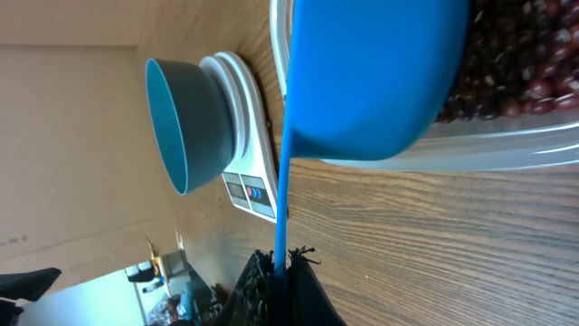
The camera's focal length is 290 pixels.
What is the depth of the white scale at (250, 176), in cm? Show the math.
Actual span ≈ 21.6 cm
Edges: (224, 52), (258, 216)
Span in the image = √((258 - 224)² + (216 - 52)²) = 167 px
Distance = focal length · actual span / span in the image = 290 · 21.6 / 167 = 37.5 cm
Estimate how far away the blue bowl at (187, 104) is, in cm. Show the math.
Actual span ≈ 13.8 cm
Edges: (177, 61), (207, 182)
Span in the image = √((207 - 177)² + (182 - 61)²) = 125 px
Distance = focal length · actual span / span in the image = 290 · 13.8 / 125 = 32.0 cm
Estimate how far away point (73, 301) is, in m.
3.21
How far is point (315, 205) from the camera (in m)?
0.31
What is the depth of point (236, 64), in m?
0.34
